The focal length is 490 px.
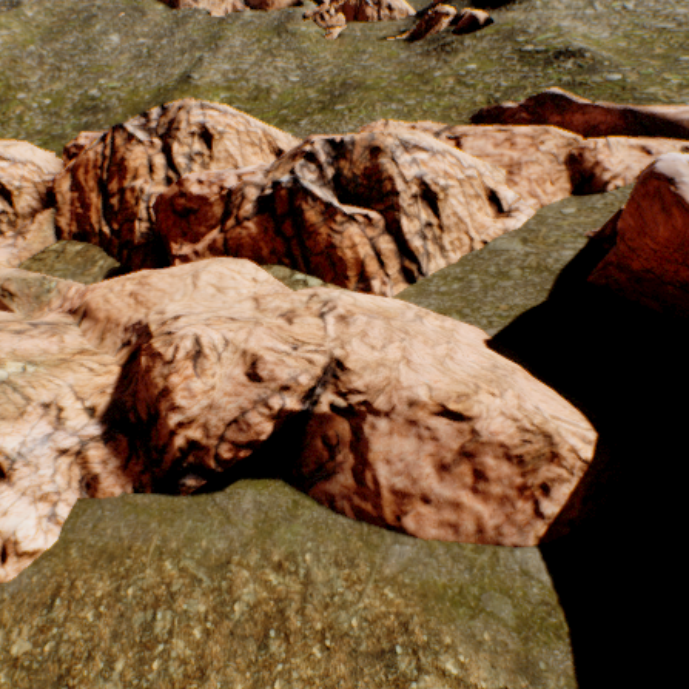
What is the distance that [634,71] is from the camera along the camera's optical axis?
42214 mm

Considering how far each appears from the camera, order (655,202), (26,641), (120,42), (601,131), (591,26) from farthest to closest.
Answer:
(120,42) → (591,26) → (601,131) → (655,202) → (26,641)

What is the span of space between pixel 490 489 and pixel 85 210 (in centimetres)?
3197

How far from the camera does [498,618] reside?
1113 centimetres

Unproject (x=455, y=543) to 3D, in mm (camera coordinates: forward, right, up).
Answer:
(12806, 2883, -5215)

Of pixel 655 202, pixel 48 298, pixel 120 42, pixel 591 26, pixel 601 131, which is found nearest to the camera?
pixel 655 202

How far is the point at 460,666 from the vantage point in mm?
10449

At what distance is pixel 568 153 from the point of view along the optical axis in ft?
96.0

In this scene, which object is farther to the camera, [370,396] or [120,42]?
[120,42]

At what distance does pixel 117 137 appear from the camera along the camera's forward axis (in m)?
33.1

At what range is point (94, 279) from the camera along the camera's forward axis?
2838 centimetres

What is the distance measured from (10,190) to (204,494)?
32928mm

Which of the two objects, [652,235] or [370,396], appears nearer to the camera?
[370,396]

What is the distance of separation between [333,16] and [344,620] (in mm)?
79468

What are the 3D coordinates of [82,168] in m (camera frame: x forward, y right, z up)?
(34.24, -18.29, 12.18)

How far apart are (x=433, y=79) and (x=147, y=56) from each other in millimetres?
41324

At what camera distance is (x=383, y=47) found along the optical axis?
63.7m

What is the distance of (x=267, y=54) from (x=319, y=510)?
219ft

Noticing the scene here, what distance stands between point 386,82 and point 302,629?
53.4m

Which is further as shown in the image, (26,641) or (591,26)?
(591,26)

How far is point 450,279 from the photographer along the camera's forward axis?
2368cm

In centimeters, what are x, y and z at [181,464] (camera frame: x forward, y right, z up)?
(1471, -498, -367)

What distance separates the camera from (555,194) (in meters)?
28.5
